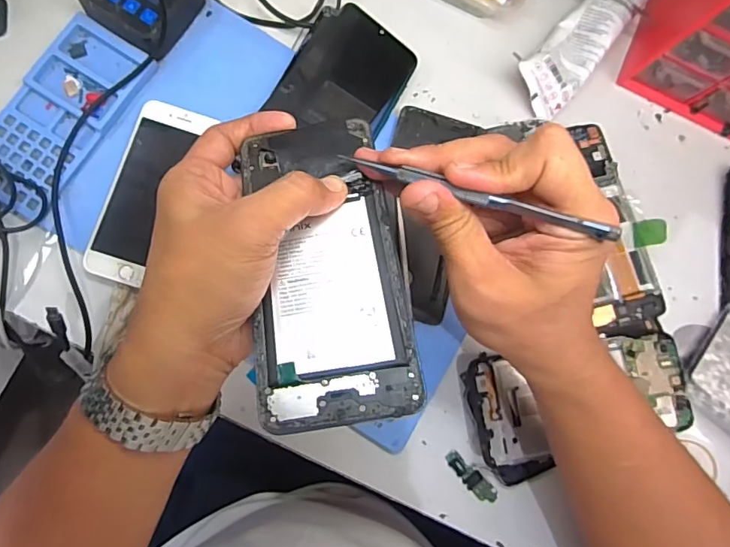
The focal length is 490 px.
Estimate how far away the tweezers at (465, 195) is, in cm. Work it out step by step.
Opposite edges: (345, 159), (619, 237)
True size across the line of sight ≈ 13.4 cm
Size in pixels = √((619 - 345)² + (237 - 159)²) = 285 px
Distance = focal length · true size / size in pixels = 490 · 13.4 / 285 = 23.0 cm
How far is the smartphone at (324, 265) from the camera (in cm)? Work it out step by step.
Opposite edges: (300, 126), (346, 426)
True size across the line of sight ≈ 15.4 cm
Size in pixels = √((346 - 300)² + (426 - 126)²) = 304 px
Distance = focal length · true size / size in pixels = 490 · 15.4 / 304 = 24.8 cm
